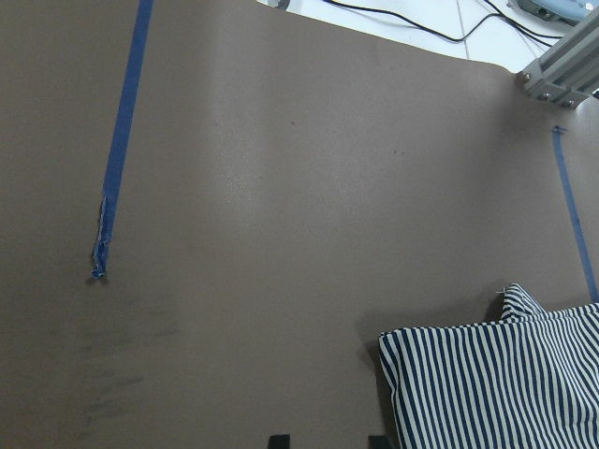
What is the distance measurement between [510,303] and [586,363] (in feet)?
0.253

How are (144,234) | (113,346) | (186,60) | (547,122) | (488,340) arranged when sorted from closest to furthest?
(113,346) → (144,234) → (488,340) → (186,60) → (547,122)

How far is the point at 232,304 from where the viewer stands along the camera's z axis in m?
0.276

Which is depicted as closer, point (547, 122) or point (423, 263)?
point (423, 263)

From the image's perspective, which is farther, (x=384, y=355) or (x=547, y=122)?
(x=547, y=122)

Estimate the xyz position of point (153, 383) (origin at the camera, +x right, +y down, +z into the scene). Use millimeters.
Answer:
(-83, 89, 246)

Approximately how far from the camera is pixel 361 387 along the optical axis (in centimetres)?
28.5

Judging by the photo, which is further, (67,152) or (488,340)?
(488,340)

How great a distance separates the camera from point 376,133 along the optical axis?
1.204 feet

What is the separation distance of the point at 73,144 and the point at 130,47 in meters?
0.091

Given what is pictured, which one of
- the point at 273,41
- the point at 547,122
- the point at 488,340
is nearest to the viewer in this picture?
the point at 488,340

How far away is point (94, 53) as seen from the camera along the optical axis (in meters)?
0.309

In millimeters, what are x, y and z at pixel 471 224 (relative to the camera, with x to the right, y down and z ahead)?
(143, -2, 363)

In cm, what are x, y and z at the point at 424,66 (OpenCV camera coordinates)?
(11.9, -15.3, 41.6)

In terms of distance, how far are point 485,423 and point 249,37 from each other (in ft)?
1.120

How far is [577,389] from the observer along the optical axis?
324mm

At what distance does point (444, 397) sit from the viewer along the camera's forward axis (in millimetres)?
294

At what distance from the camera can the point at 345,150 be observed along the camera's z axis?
1.148ft

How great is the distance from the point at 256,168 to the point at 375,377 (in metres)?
0.167

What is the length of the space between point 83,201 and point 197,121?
97mm

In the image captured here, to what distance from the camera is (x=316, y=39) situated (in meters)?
0.384

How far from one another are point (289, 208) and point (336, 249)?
0.045 m

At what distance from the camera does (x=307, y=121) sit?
0.348 meters
